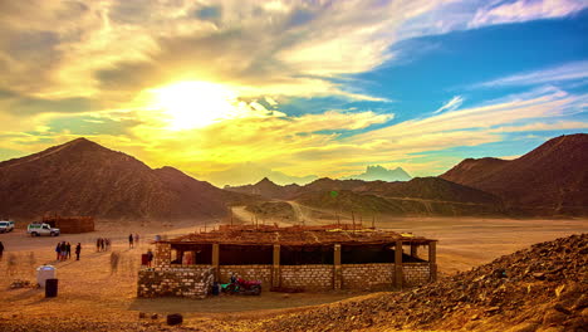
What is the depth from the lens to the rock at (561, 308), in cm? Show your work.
Edges: (554, 305), (570, 314)
Actual size across the view ≈ 35.0 cm
Size in pixels = √((570 − 554)² + (314 − 305)²) = 18 px
Focal length ≈ 390 px
Depth = focal length × actual size ÷ size in pixels = 390 × 35.0 ÷ 18 = 758.3 cm
